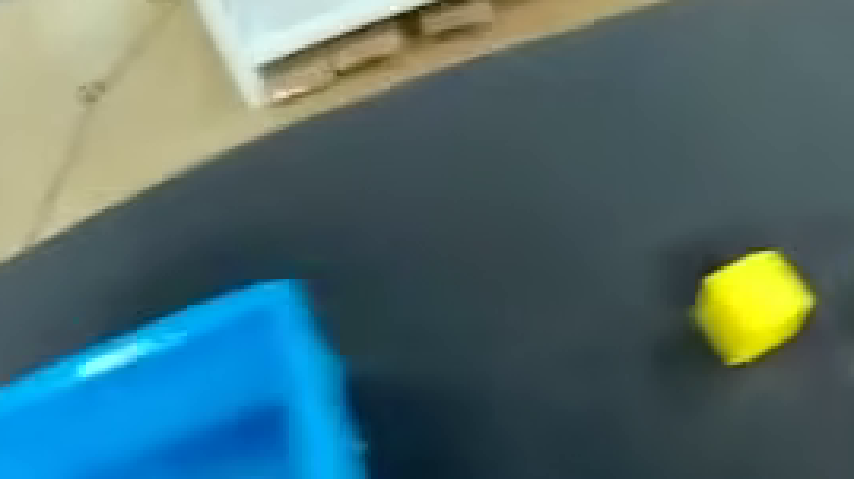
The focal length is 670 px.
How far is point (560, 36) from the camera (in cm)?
39.6
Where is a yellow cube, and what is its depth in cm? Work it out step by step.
Position in the image: (757, 299)
Opposite edges: (705, 335), (798, 273)
Apparent size = √((798 − 705)² + (335 − 273)²) = 112 px
Actual size ≈ 4.7 cm
Distance = focal length × actual size / apparent size = 670 × 4.7 / 112 = 28.1 cm
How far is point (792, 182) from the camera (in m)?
0.323
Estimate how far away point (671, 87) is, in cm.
36.5
